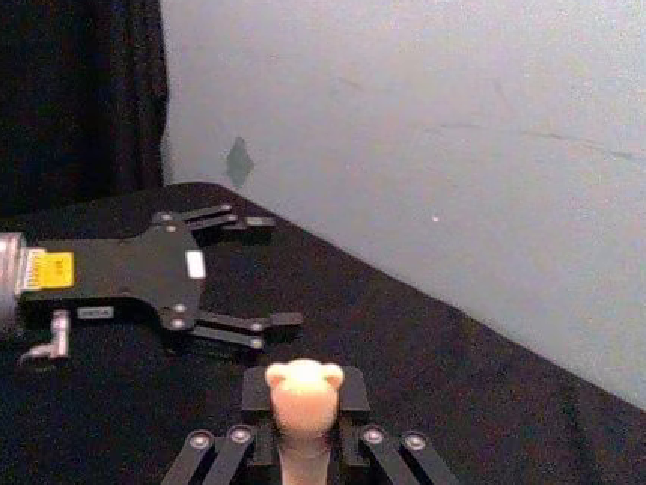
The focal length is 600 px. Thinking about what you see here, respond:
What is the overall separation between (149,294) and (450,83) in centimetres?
32.7

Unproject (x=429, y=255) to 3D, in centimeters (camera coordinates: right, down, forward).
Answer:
(10.1, 1.1, 58.1)

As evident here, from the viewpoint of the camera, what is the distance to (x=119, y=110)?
2.902 ft

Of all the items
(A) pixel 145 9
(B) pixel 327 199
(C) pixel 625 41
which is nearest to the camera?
(C) pixel 625 41

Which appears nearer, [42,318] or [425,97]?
[42,318]

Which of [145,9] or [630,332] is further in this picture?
[145,9]

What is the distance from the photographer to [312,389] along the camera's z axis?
148 millimetres

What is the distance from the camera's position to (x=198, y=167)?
2.938 ft

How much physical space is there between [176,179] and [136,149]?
82 mm

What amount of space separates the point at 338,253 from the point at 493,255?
18.4cm

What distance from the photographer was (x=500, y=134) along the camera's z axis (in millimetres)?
488

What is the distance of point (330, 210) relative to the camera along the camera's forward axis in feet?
2.227

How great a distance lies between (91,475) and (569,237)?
1.229 feet

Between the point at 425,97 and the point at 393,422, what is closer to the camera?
the point at 393,422

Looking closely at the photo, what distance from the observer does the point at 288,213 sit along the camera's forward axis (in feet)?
2.434

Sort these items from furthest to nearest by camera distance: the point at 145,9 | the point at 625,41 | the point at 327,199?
the point at 145,9, the point at 327,199, the point at 625,41

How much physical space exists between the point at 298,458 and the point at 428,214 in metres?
0.433

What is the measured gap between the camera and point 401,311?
1.813 ft

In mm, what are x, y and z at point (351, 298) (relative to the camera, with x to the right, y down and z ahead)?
(26, 53, 571)

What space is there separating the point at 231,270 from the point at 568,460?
35.1cm

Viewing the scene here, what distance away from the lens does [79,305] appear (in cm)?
30.3

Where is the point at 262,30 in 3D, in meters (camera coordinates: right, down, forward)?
(-0.072, -0.253, 0.689)

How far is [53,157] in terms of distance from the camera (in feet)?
2.976
